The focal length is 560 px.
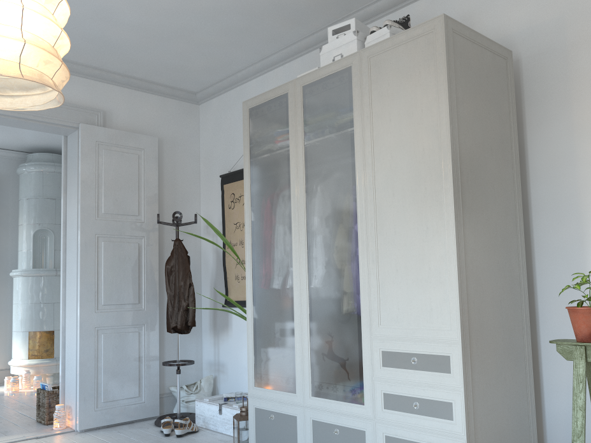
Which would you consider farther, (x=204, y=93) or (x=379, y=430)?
(x=204, y=93)

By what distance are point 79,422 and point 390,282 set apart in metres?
2.82

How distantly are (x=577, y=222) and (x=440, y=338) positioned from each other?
3.12ft

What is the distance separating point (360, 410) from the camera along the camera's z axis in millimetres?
2659

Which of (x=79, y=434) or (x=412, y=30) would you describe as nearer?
(x=412, y=30)

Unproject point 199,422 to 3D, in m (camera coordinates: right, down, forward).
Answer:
(-0.73, 1.52, 4.23)

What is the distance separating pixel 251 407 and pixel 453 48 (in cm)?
220

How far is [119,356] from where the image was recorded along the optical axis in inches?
172

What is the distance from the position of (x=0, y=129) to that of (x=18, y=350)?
2481 millimetres

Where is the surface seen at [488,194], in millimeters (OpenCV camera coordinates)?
(879, -122, 2582)

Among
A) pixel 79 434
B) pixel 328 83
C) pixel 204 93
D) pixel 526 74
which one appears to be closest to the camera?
pixel 526 74

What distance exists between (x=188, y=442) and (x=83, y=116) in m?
2.60

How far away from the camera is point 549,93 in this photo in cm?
286

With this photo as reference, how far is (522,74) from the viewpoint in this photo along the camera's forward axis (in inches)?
117

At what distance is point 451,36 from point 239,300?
278 cm

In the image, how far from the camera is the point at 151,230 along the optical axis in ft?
15.4

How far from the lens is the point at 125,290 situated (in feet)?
14.7

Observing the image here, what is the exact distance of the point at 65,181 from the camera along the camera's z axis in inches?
182

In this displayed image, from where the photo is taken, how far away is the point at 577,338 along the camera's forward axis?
86.6 inches

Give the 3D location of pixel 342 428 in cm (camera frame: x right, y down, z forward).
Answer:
(23, 102, 274)

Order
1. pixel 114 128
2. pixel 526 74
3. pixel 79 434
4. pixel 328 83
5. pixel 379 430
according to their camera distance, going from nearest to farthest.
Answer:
pixel 379 430
pixel 526 74
pixel 79 434
pixel 114 128
pixel 328 83

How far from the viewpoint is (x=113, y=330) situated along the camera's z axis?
4.38 m

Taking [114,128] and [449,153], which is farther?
[114,128]
